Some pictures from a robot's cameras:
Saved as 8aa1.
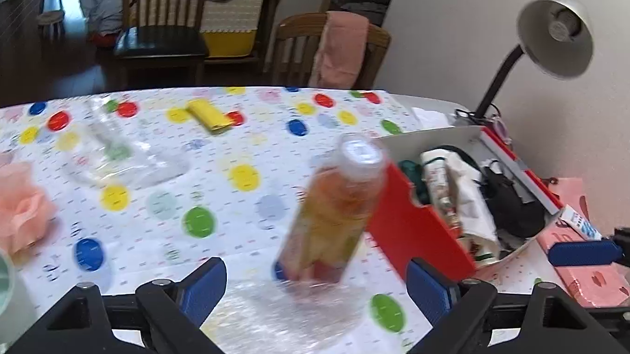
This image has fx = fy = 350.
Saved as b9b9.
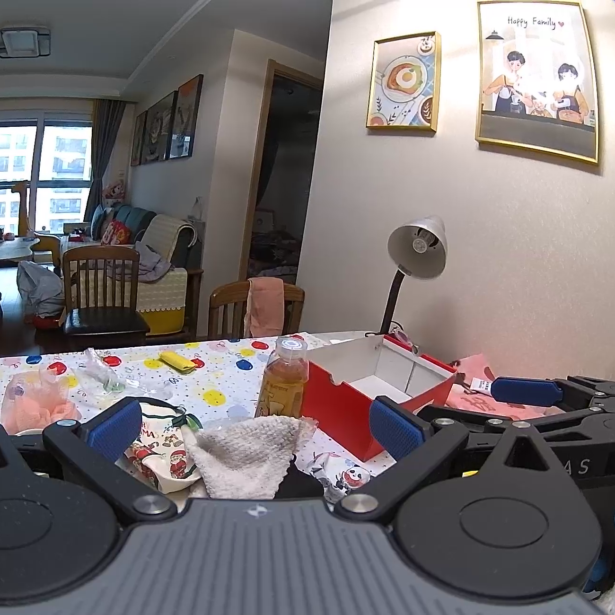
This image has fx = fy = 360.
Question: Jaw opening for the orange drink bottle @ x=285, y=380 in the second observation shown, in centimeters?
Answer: 6

